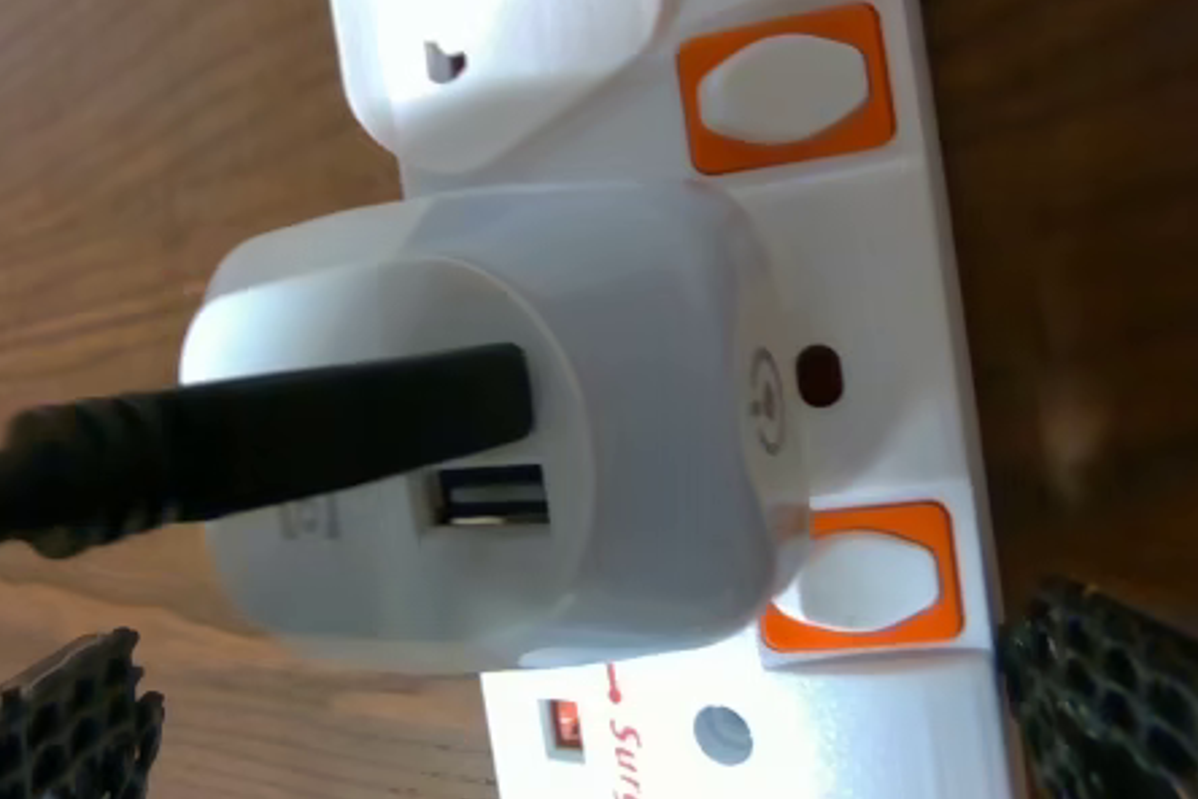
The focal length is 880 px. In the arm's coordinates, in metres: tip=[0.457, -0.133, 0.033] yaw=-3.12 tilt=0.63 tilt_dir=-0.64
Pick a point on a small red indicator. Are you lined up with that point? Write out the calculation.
Small red indicator: at (557, 724)
Spot straight below the gripper: (605, 637)
Error right in the picture ≈ -0.008 m
Error up in the picture ≈ -0.015 m
Picture right, in the arm's axes = (cos(yaw), sin(yaw)) = (cos(-3.12), sin(-3.12)) = (-1.000, -0.022)
Picture up, in the arm's axes = (-sin(yaw), cos(yaw)) = (0.022, -1.000)
Move = error right × picture right + error up × picture up = -0.008 × (-1.000, -0.022) + (-0.015) × (0.022, -1.000) = (0.008, 0.015) m
New position = tip + move = (0.457, -0.133) + (0.008, 0.015) = (0.465, -0.118) m
Length of the move = √(0.008² + 0.015²) = 0.017 m
Lined up (within 0.02 m)? 0.017 < 0.02, so yes
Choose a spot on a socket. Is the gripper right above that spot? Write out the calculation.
Socket: at (902, 341)
Spot straight below the gripper: (605, 637)
Error right in the picture ≈ 0.033 m
Error up in the picture ≈ 0.037 m
Picture right, in the arm's axes = (cos(yaw), sin(yaw)) = (cos(-3.12), sin(-3.12)) = (-1.000, -0.022)
Picture up, in the arm's axes = (-sin(yaw), cos(yaw)) = (0.022, -1.000)
Move = error right × picture right + error up × picture up = 0.033 × (-1.000, -0.022) + 0.037 × (0.022, -1.000) = (-0.032, -0.038) m
New position = tip + move = (0.457, -0.133) + (-0.032, -0.038) = (0.425, -0.171) m
Length of the move = √((-0.032)² + (-0.038)²) = 0.050 m
Lined up (within 0.02 m)? 0.050 ≥ 0.02, so no
